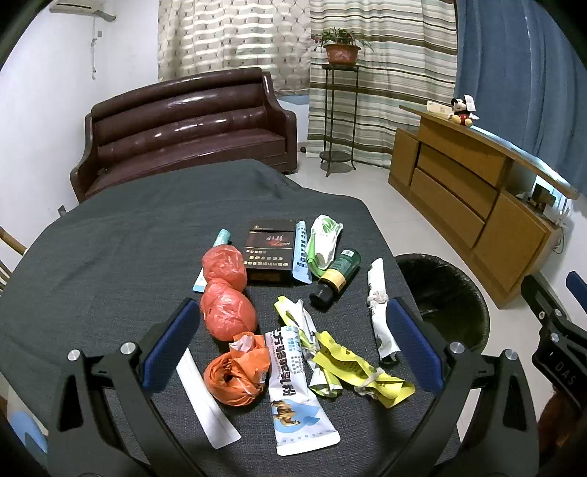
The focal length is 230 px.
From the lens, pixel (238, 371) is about 0.126m away.
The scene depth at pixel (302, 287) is 0.212m.
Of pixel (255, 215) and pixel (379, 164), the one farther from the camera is pixel (379, 164).
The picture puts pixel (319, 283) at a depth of 0.200m.
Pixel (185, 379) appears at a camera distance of 0.133m.
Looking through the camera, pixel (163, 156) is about 1.403m away.
